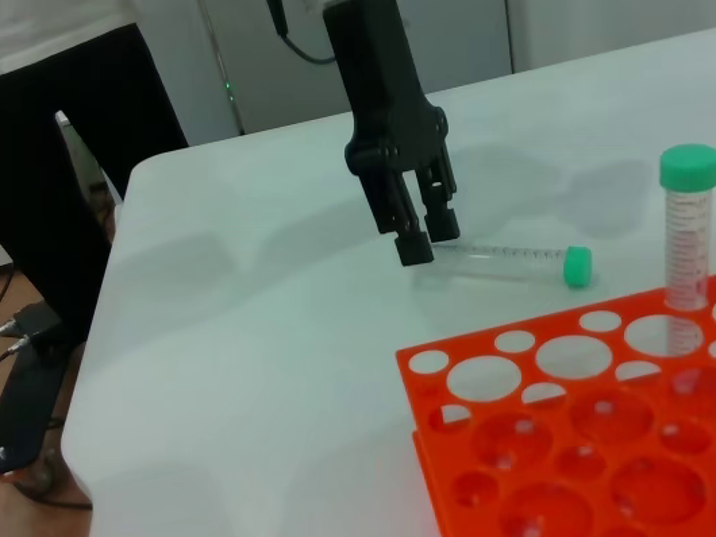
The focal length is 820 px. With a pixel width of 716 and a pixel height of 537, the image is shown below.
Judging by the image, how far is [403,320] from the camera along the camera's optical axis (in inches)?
18.12

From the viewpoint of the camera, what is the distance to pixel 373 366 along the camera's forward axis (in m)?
0.43

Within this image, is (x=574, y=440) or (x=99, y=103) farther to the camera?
(x=99, y=103)

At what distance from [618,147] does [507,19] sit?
1.25 metres

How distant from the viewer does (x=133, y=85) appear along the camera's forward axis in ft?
4.31

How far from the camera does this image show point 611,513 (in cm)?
23.3

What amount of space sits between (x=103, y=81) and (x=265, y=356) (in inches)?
37.48

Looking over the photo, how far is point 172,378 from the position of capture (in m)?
0.45

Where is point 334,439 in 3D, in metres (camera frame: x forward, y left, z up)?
(0.387, 0.011, -0.081)

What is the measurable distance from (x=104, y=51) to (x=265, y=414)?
1.00m

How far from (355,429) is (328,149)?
13.62 inches

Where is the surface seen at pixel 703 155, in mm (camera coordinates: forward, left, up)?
(280, -119, 39)

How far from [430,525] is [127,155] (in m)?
1.15

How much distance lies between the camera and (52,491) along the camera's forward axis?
147.1 centimetres

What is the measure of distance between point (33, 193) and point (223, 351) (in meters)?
0.96

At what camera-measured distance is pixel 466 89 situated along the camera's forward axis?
0.76 metres

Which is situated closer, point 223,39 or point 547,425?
point 547,425

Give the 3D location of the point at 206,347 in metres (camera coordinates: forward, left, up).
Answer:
(0.469, 0.086, -0.045)

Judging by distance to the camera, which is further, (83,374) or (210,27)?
(210,27)

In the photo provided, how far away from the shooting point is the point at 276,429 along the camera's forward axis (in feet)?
1.31

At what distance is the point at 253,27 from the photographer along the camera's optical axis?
184.1 centimetres

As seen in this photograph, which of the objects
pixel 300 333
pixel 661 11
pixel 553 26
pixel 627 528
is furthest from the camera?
pixel 553 26

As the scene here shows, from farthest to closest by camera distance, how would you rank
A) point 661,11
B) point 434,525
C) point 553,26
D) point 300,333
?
point 553,26 > point 661,11 > point 300,333 > point 434,525
